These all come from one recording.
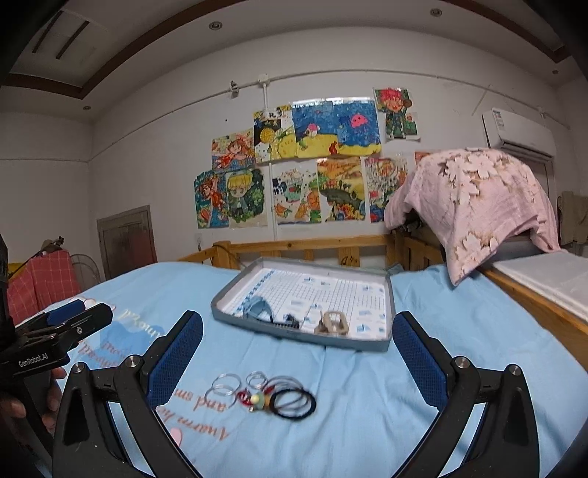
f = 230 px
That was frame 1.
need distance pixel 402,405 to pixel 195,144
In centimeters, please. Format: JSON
{"result_cm": 165.1}
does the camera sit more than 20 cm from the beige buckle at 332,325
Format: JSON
{"result": true}
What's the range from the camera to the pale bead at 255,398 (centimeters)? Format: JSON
{"result_cm": 23.2}
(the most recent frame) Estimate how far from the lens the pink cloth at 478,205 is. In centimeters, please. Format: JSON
{"result_cm": 40.9}
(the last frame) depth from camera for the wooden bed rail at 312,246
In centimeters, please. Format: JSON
{"result_cm": 126.7}
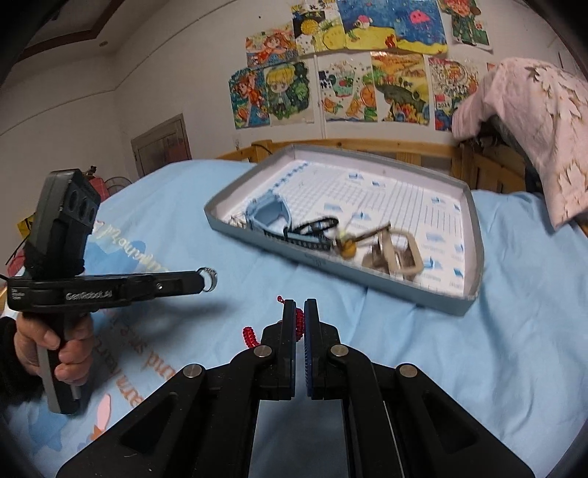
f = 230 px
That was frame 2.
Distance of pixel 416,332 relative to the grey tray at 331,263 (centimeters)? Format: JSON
{"result_cm": 10.2}
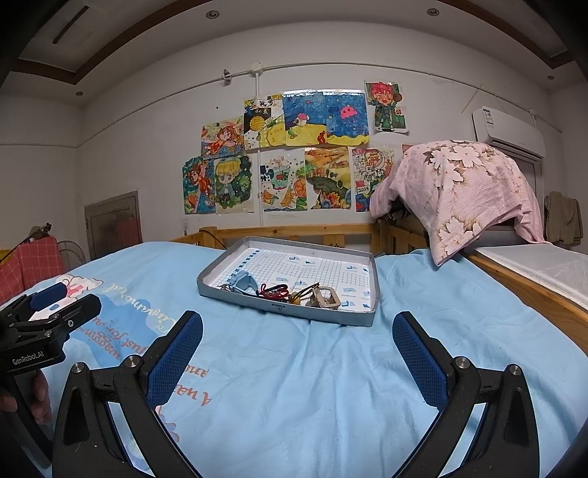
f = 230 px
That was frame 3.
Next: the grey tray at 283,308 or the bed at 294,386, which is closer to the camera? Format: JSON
{"result": "bed"}
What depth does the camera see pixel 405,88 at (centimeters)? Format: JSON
{"result_cm": 104.8}
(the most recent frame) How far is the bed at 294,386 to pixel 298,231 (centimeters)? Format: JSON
{"result_cm": 108.9}
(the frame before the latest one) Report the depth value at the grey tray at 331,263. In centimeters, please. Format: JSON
{"result_cm": 21.4}
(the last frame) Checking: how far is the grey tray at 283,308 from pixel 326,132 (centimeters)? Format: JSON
{"result_cm": 113.5}
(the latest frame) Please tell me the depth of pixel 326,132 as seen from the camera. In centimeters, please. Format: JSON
{"result_cm": 118.2}
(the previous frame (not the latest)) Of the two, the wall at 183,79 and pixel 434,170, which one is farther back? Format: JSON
{"result": "wall at 183,79"}
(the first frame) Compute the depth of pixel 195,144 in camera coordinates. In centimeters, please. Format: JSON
{"result_cm": 132.5}
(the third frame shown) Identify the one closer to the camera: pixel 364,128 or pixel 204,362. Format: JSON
{"result": "pixel 204,362"}
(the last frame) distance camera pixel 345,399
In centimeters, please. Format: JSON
{"result_cm": 19.1}
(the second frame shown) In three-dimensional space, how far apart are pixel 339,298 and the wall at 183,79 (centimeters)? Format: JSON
{"result_cm": 172.9}
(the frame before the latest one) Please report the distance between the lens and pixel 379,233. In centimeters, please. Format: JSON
{"result_cm": 21.1}
